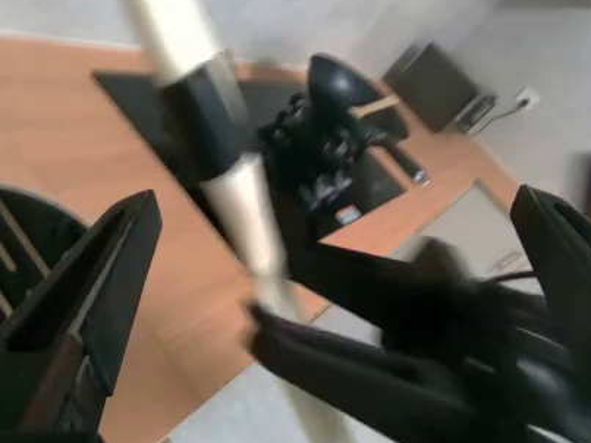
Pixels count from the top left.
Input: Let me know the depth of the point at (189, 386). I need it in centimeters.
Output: 50.9 cm
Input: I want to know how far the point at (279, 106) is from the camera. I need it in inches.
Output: 39.7 in
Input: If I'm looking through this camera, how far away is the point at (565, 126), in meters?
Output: 1.547 m
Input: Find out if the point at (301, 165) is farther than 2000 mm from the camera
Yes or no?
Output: No
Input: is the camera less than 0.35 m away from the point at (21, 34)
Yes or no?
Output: No
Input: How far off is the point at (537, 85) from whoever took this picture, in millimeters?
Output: 1565 mm
